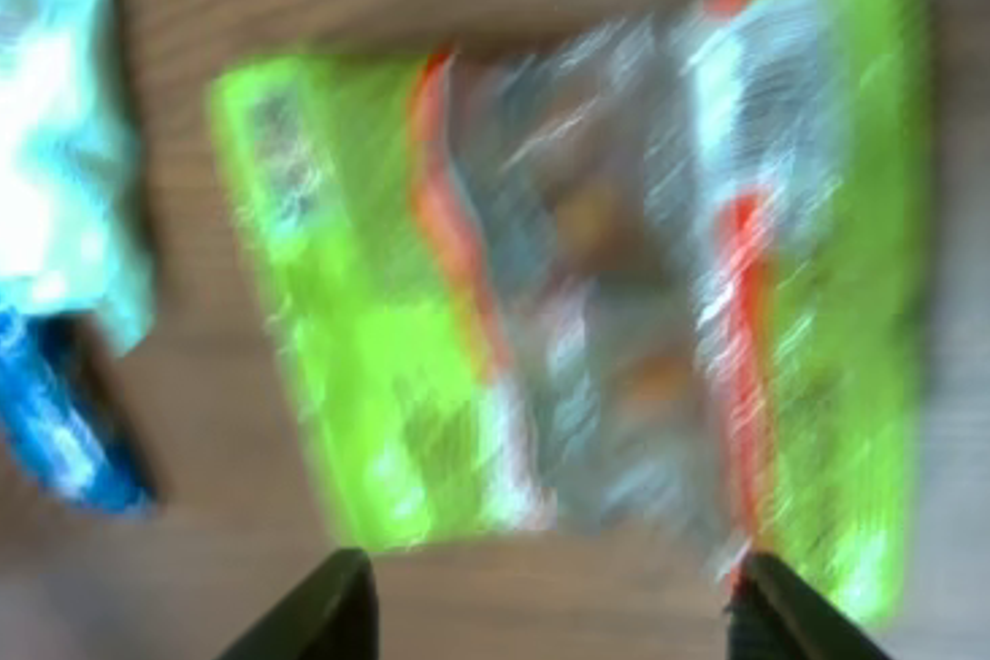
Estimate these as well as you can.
- Approach-axis distance from fingertips to the green packet, please. Answer in metres.
- 0.132 meters along the approach axis.
- Where's the green packet relative to the claw, left or right?
- left
